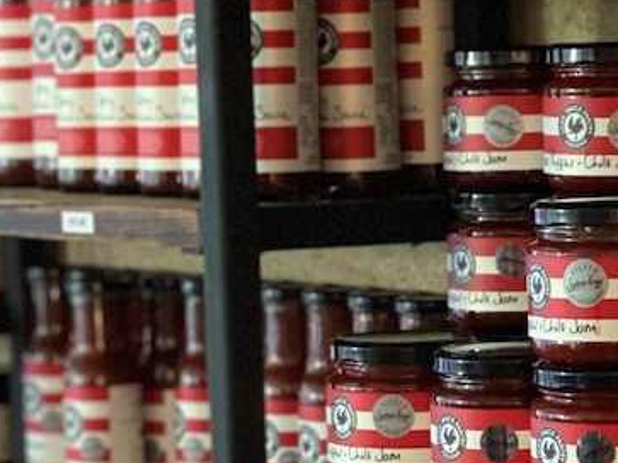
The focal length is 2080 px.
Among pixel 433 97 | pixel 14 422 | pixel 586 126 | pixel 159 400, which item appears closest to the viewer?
pixel 586 126

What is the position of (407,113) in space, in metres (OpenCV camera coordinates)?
(0.10, -0.12, 2.07)

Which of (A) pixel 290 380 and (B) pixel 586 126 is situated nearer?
(B) pixel 586 126

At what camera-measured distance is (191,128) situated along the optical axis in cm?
207

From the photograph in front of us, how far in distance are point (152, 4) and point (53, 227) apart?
0.26 metres

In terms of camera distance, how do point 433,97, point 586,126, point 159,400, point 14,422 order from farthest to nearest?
point 14,422, point 159,400, point 433,97, point 586,126

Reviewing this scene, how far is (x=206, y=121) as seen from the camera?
6.36ft

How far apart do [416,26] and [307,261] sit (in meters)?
0.55

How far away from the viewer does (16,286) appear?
2976 mm

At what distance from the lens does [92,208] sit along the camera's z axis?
214cm

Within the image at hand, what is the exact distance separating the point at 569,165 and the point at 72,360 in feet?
3.03

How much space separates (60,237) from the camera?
2.20 metres

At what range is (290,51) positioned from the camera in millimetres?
2002

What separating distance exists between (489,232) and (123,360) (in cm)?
77

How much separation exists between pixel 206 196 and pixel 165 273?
2.45 feet

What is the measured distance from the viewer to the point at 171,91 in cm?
213

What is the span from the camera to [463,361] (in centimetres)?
172

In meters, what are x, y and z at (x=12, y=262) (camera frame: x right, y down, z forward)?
(-0.42, 0.05, 2.99)

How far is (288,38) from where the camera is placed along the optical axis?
2001 mm

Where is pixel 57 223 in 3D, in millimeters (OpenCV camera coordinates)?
(-264, -8, 2207)

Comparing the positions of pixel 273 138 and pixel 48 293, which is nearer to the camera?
pixel 273 138

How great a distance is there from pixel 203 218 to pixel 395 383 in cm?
27

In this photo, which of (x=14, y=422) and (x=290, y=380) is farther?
(x=14, y=422)
